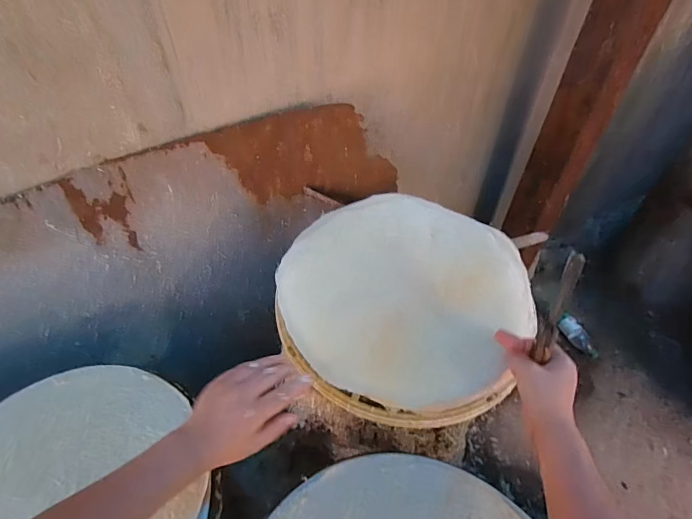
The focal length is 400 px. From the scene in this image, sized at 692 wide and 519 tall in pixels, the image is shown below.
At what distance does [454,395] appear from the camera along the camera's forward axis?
548 mm

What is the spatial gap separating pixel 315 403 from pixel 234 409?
20.3 centimetres

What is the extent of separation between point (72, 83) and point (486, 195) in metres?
1.137

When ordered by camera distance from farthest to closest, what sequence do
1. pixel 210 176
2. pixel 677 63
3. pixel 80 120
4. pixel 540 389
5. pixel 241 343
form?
pixel 677 63
pixel 241 343
pixel 210 176
pixel 80 120
pixel 540 389

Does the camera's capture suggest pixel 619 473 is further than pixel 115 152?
Yes

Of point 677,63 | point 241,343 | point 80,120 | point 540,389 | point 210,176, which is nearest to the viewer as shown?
point 540,389

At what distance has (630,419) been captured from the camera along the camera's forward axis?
1385 mm

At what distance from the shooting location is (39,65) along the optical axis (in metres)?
0.537

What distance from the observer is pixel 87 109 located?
0.606 meters

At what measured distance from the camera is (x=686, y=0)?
47.75 inches

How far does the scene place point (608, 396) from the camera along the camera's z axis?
56.56 inches

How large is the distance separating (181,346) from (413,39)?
2.902 feet

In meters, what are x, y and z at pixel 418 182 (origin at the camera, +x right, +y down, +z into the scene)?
(0.191, -0.207, 1.096)

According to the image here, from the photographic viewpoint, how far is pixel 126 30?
569 millimetres

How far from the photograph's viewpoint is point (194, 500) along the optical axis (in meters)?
0.452

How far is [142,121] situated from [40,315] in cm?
45.2

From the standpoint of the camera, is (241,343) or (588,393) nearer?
(241,343)

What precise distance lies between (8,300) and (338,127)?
2.310 ft

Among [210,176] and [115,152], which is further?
[210,176]

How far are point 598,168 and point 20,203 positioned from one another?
1872 mm

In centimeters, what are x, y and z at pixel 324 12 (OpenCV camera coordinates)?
(-3.9, -43.2, 70.5)

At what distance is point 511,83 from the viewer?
1.050 meters

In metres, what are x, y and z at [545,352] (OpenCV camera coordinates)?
(0.229, 0.108, 0.486)
